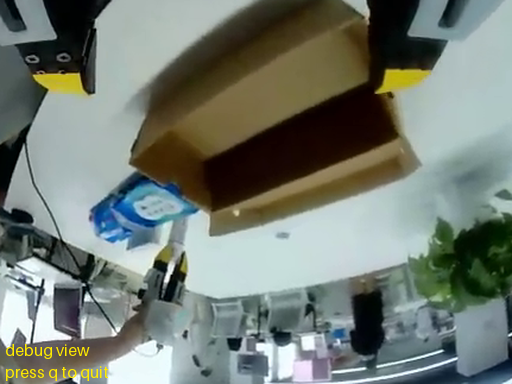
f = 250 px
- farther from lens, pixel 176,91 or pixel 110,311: pixel 110,311
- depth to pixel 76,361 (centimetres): 26.1
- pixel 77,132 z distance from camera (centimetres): 33.2
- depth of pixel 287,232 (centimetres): 63.4
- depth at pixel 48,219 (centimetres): 57.3
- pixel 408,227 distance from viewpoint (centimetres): 64.4
